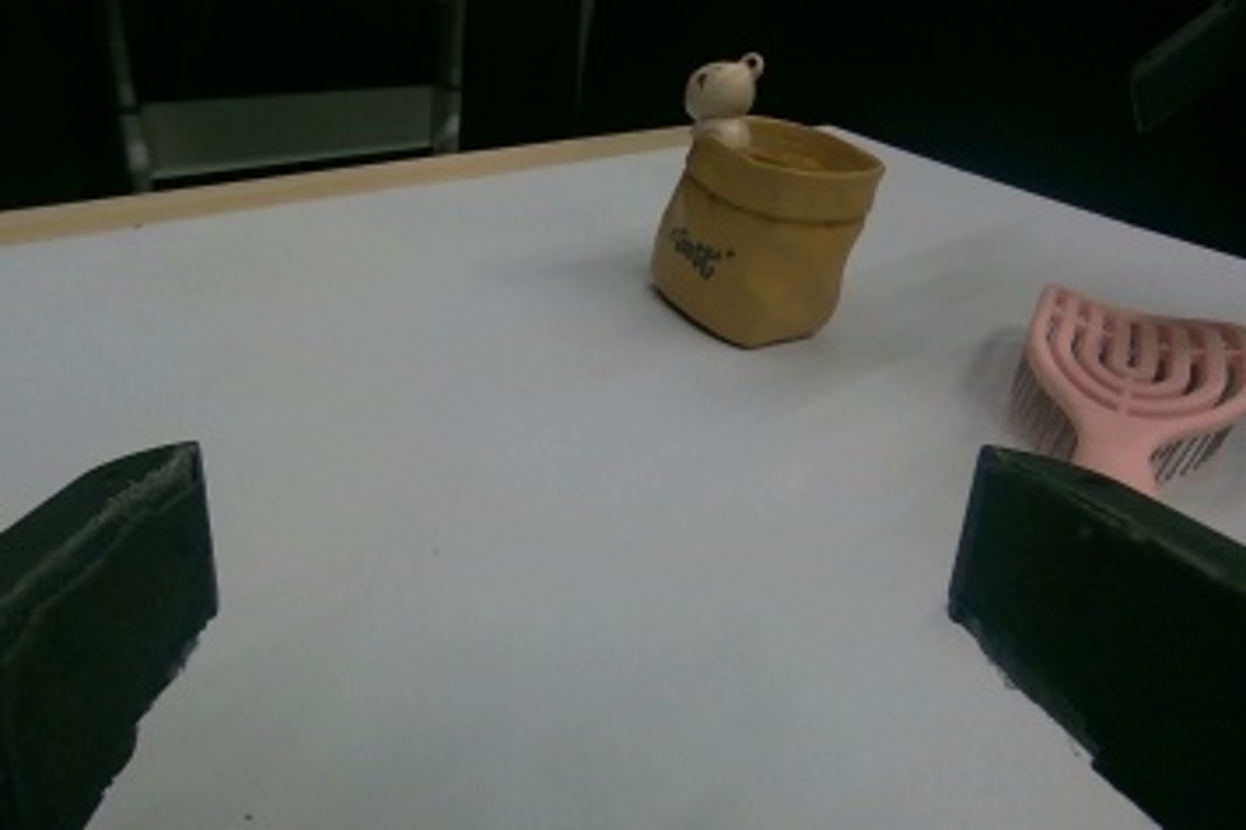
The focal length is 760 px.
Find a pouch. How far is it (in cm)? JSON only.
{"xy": [761, 246], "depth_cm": 30.1}
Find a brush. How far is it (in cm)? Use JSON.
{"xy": [1128, 376], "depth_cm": 27.8}
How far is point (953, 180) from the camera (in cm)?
57.2
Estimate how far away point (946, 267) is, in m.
0.431
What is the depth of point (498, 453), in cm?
25.4
